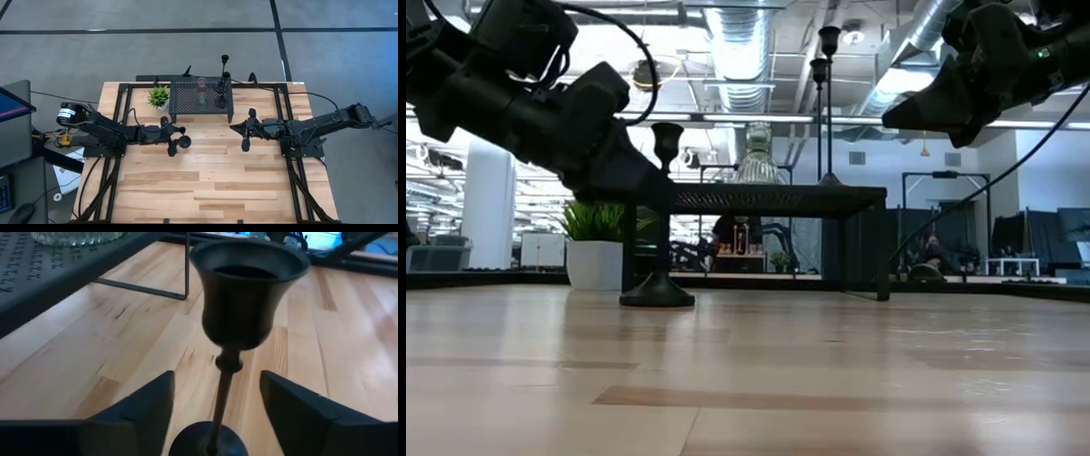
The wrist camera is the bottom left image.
how far r the fingers from the black holder at x=240, y=306
I need it in centimeters. A rough figure will do. -> 6 centimeters away.
